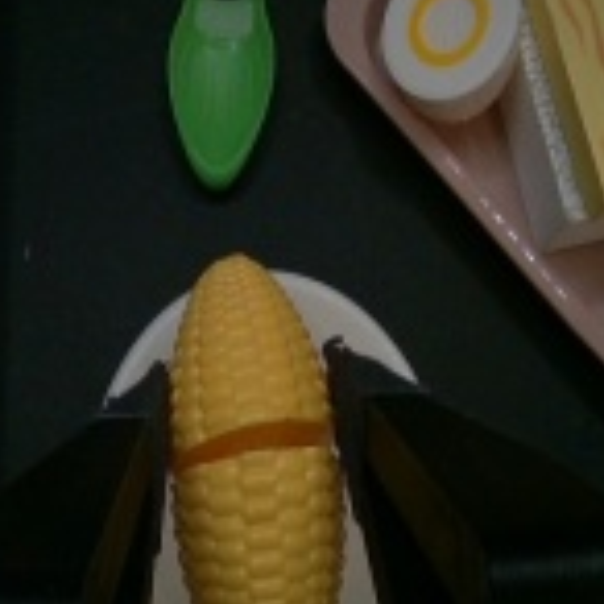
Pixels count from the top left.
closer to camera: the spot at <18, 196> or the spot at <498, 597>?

the spot at <498, 597>

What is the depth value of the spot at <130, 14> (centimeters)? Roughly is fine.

roughly 22 centimeters

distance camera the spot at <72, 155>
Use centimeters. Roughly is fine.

roughly 20 centimeters

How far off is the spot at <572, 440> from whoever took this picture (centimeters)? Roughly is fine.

roughly 20 centimeters

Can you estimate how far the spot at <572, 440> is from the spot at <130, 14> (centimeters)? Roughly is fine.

roughly 17 centimeters

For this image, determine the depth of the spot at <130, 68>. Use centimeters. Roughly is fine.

roughly 21 centimeters

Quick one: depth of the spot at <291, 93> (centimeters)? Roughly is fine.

roughly 22 centimeters

